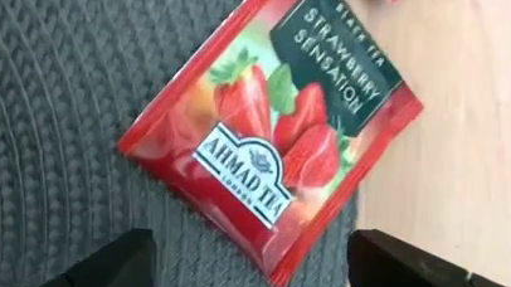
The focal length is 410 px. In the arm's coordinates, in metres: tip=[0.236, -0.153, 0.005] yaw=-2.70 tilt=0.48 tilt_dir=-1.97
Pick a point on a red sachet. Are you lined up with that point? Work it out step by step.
Red sachet: at (272, 147)
Going straight down, the gripper lands at: (248, 236)
Gap right in the image ≈ 0.006 m
Gap up in the image ≈ 0.024 m
Image right, in the arm's axes = (cos(yaw), sin(yaw)) = (cos(-2.70), sin(-2.70)) = (-0.904, -0.427)
Image up, in the arm's axes = (-sin(yaw), cos(yaw)) = (0.427, -0.904)
Move = gap right × image right + gap up × image up = 0.006 × (-0.904, -0.427) + 0.024 × (0.427, -0.904) = (0.005, -0.024) m
Target = tip + move = (0.236, -0.153) + (0.005, -0.024) = (0.241, -0.177) m
Distance to move = √(0.005² + (-0.024)²) = 0.025 m
Lined up (within 0.02 m)? 0.025 ≥ 0.02, so no
